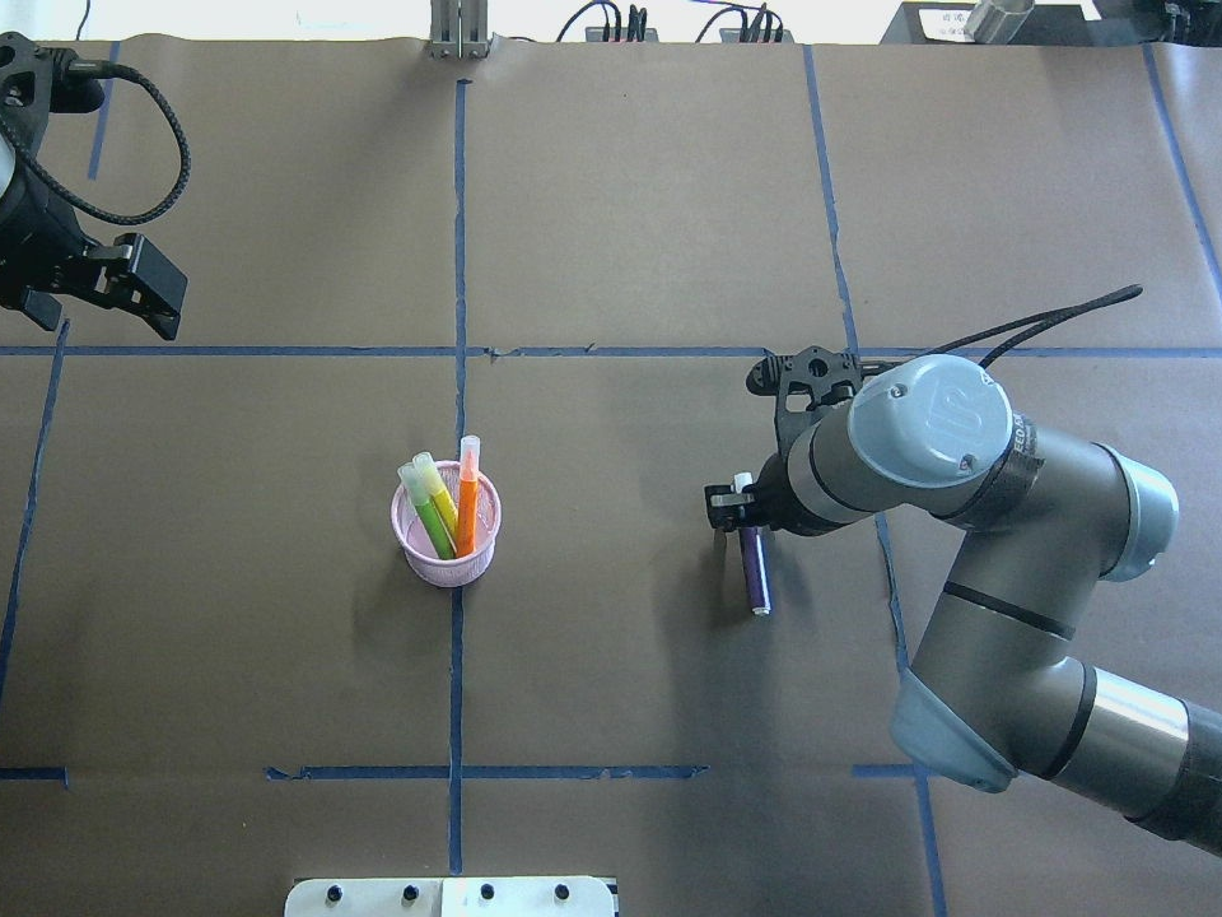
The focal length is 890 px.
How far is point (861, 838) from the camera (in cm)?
73.9
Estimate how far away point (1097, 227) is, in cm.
95.0
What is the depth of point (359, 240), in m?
0.944
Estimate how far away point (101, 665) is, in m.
0.788
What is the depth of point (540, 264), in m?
0.939
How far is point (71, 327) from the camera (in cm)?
90.0
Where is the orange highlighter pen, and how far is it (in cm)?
(467, 473), 74.1 cm
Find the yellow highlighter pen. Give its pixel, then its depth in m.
(434, 480), 0.750 m
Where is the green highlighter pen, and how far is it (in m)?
(410, 478), 0.736 m
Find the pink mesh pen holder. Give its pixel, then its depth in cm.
(448, 471), 75.8 cm
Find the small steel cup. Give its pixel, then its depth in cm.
(989, 21), 107.8 cm
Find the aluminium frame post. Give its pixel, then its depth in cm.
(458, 28), 99.2 cm
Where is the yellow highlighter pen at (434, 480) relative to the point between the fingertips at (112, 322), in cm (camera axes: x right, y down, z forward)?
22.5, 11.6, 11.1
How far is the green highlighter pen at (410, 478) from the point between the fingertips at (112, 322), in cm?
25.5
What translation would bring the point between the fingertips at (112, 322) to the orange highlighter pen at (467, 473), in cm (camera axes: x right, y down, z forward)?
25.3, 11.0, 10.2
